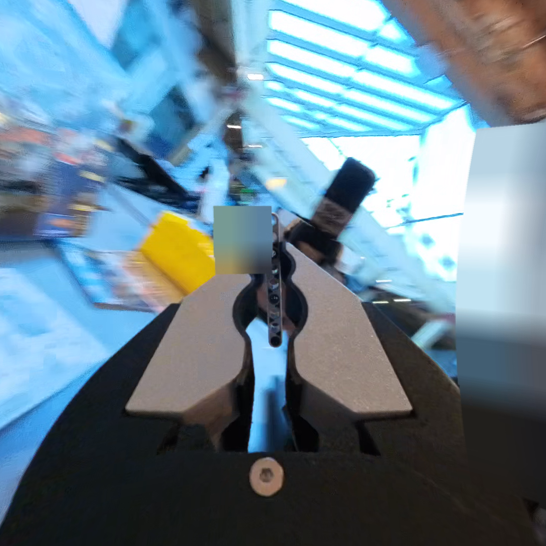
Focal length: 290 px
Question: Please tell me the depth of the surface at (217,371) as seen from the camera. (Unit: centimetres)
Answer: Approx. 7.3 centimetres.

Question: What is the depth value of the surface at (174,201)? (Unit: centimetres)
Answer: Approx. 480.9 centimetres.

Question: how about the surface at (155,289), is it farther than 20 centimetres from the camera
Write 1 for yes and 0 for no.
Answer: 1

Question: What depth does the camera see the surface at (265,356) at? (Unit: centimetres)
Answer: Approx. 74.2 centimetres.

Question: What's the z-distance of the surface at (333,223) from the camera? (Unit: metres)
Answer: Approx. 0.323 metres.

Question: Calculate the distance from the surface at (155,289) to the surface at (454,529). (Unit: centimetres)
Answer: Approx. 54.6 centimetres.

